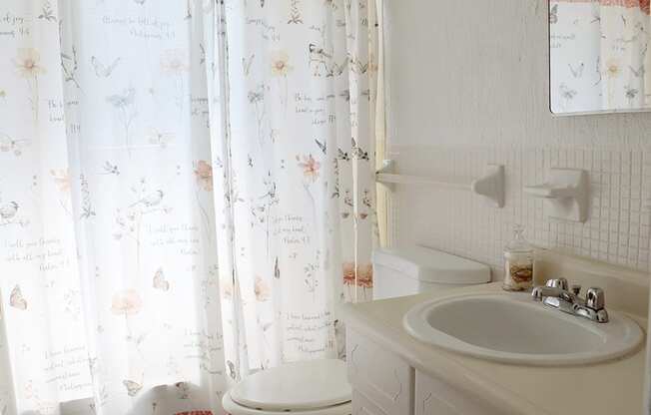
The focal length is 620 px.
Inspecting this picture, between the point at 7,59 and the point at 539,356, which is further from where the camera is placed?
the point at 7,59

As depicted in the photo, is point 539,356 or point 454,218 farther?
point 454,218

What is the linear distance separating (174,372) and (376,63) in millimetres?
1326

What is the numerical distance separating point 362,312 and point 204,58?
1.15 metres

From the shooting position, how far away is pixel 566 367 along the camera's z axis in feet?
3.36

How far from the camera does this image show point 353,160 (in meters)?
2.30

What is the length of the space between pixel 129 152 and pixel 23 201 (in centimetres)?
36

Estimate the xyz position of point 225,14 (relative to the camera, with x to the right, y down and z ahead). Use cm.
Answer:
(-34, -66, 211)

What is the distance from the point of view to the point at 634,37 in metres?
1.26

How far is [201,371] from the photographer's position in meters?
2.21

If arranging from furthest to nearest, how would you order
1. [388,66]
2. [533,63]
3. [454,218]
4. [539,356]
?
[388,66] → [454,218] → [533,63] → [539,356]

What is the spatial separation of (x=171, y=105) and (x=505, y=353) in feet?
4.80

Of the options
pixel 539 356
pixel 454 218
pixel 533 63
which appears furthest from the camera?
pixel 454 218

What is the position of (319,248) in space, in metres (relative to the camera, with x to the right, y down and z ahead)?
(-0.02, 0.15, 2.29)

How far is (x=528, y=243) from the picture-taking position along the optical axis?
1552mm

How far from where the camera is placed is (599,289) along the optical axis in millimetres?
1219

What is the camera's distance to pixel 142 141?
208cm

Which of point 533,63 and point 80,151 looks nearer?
point 533,63

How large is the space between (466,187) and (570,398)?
2.91ft

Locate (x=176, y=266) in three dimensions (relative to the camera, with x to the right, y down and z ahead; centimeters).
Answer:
(-52, 21, 216)

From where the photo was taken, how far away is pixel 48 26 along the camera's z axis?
76.8 inches

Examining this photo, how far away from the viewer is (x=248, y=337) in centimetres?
227

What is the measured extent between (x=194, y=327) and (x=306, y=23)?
1147 millimetres
